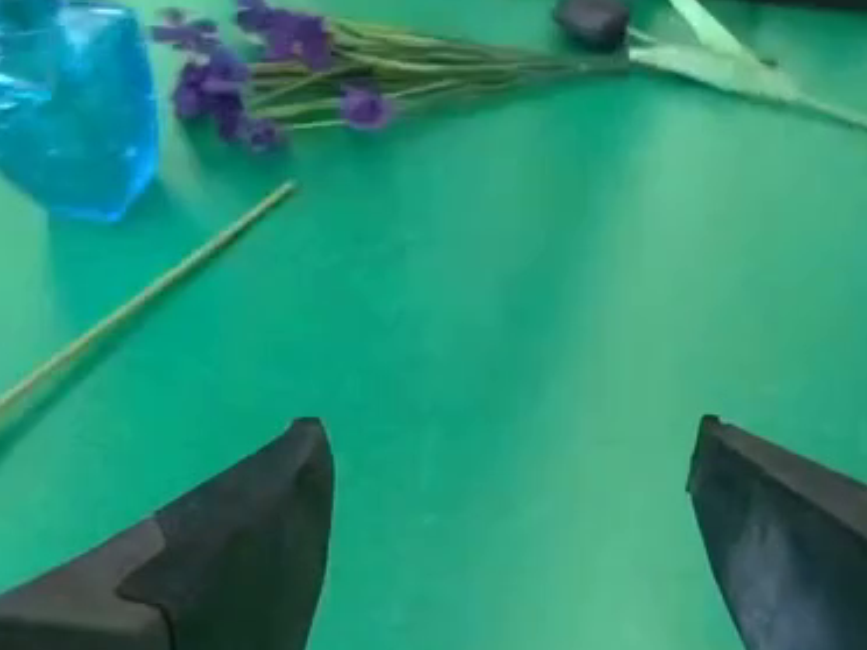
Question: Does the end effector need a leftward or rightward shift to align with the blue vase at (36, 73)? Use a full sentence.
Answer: With respect to the fingers, the blue vase at (36, 73) is located on the left.

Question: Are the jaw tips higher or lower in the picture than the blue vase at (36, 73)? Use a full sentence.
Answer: The jaw tips are lower in the picture.

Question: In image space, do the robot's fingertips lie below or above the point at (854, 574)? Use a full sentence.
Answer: In the picture, the robot's fingertips are above the point at (854, 574).

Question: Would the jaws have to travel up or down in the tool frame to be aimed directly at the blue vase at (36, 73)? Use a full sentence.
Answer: In the end effector's frame, the vertical direction toward the blue vase at (36, 73) is up.

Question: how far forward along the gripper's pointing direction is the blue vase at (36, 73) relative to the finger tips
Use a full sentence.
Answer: The gripper's remaining advance to be level with the blue vase at (36, 73) is 217 mm.

